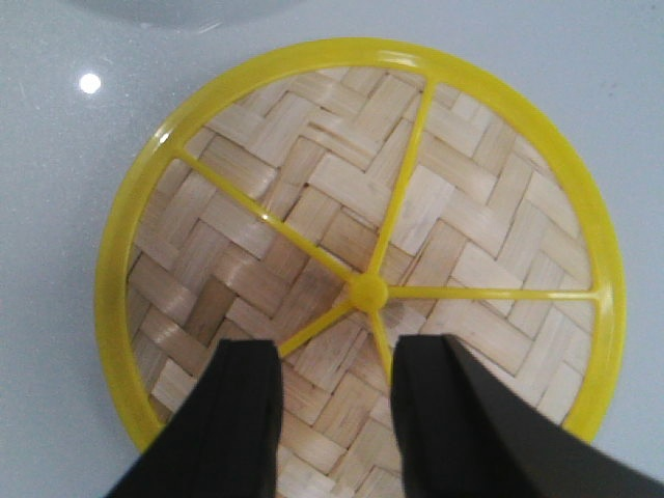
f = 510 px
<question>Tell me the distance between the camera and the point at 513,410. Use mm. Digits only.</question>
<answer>82</answer>
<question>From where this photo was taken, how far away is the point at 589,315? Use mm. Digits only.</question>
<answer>212</answer>
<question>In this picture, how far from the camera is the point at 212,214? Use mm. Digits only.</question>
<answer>205</answer>
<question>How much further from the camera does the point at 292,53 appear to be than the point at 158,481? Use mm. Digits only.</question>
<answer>152</answer>
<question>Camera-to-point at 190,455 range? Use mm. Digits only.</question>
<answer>76</answer>
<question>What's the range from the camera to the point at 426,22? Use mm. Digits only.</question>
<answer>247</answer>
